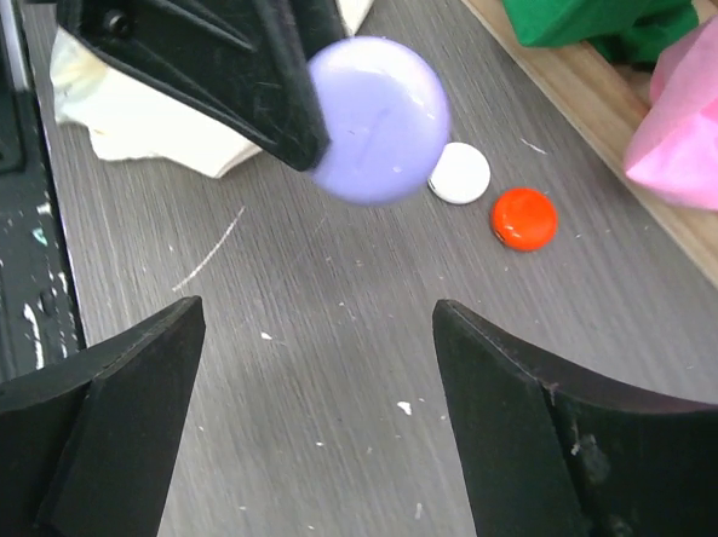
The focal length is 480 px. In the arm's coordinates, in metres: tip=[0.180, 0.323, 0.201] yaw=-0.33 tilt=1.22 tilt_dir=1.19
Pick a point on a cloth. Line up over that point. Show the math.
Cloth: at (671, 156)
Going straight down, the gripper lands at: (281, 368)
Offset right in the picture ≈ 0.254 m
Offset up in the picture ≈ 0.135 m
Picture right, in the arm's axes = (cos(yaw), sin(yaw)) = (cos(-0.33), sin(-0.33)) = (0.946, -0.324)
Picture up, in the arm's axes = (-sin(yaw), cos(yaw)) = (0.324, 0.946)
Move = offset right × picture right + offset up × picture up = 0.254 × (0.946, -0.324) + 0.135 × (0.324, 0.946) = (0.284, 0.045) m
Target = tip + move = (0.180, 0.323) + (0.284, 0.045) = (0.464, 0.368) m
Distance to move = √(0.284² + 0.045²) = 0.288 m
Lined up before moving (within 0.02 m)? 0.288 ≥ 0.02, so no
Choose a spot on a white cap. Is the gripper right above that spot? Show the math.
White cap: at (460, 177)
Going straight down, the gripper lands at: (281, 368)
Offset right in the picture ≈ 0.130 m
Offset up in the picture ≈ 0.141 m
Picture right, in the arm's axes = (cos(yaw), sin(yaw)) = (cos(-0.33), sin(-0.33)) = (0.946, -0.324)
Picture up, in the arm's axes = (-sin(yaw), cos(yaw)) = (0.324, 0.946)
Move = offset right × picture right + offset up × picture up = 0.130 × (0.946, -0.324) + 0.141 × (0.324, 0.946) = (0.169, 0.091) m
Target = tip + move = (0.180, 0.323) + (0.169, 0.091) = (0.349, 0.414) m
Distance to move = √(0.169² + 0.091²) = 0.192 m
Lined up (within 0.02 m)? 0.192 ≥ 0.02, so no
